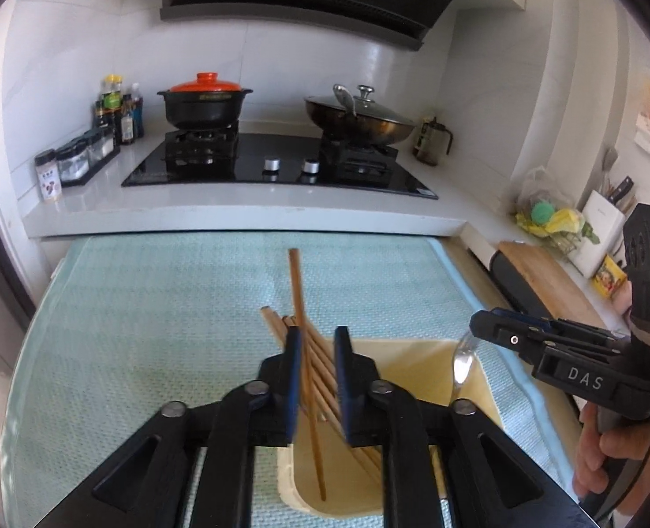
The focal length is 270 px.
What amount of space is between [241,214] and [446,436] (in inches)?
17.48

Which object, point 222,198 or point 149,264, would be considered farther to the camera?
point 222,198

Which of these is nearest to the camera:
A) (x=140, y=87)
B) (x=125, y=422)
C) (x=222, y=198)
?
(x=125, y=422)

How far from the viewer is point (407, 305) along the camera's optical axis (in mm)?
412

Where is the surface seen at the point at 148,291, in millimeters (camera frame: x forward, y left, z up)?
(328, 251, -38)

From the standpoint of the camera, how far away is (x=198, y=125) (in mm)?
539

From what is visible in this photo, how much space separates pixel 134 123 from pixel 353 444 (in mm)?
980

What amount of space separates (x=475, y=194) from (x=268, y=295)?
769 mm

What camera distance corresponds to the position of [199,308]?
0.330m

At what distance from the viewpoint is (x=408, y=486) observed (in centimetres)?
4.4

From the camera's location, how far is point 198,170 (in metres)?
0.516

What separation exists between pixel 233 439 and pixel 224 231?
449 mm

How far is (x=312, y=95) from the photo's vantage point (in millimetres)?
828

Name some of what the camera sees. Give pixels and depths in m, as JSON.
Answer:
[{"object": "orange-lidded pot", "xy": [205, 102], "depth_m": 0.491}, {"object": "shiny utensil", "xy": [463, 364], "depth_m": 0.194}, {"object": "cream utensil tray", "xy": [410, 362], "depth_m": 0.208}, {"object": "green mat", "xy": [163, 326], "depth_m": 0.294}, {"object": "lidded wok", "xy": [361, 115], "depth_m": 0.544}, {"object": "black hob", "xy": [273, 168], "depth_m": 0.543}]

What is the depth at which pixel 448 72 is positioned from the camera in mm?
804

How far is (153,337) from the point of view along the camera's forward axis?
0.278m

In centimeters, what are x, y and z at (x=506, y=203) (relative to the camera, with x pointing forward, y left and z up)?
(69.4, -56.1, 18.6)

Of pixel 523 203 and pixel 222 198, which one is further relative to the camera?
pixel 523 203
